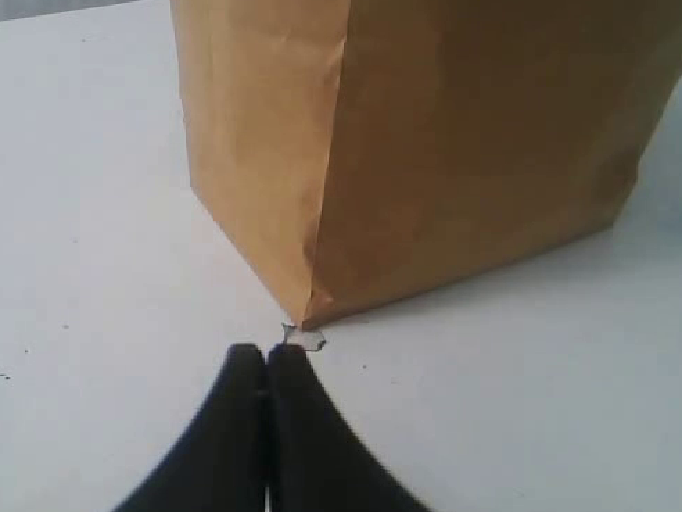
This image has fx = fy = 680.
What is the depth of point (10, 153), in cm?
47.0
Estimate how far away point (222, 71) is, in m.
0.297
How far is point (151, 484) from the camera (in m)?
0.075
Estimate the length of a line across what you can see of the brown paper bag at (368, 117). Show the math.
Real span ≈ 22.9 cm
Edge pixels: (186, 117), (659, 117)
Span in the image = 659 - 186 = 473 px
